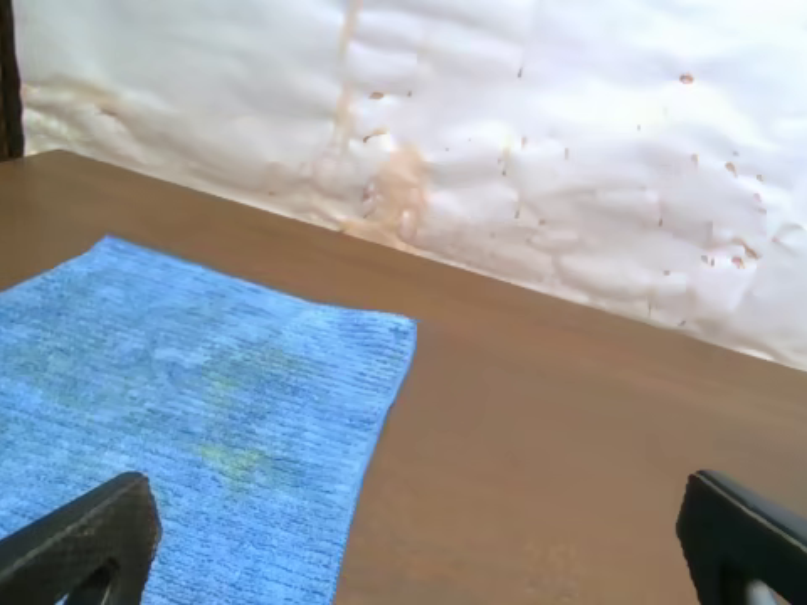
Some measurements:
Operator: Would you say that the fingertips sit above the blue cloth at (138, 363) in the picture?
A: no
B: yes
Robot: A
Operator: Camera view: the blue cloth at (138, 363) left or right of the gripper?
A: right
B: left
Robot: B
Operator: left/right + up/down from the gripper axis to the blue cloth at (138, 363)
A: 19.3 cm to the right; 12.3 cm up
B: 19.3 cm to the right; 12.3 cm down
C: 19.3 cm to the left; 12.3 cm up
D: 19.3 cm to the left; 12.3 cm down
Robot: D
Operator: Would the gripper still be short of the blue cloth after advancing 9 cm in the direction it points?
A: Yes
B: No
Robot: A
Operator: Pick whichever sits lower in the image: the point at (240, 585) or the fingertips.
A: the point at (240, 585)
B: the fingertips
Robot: A
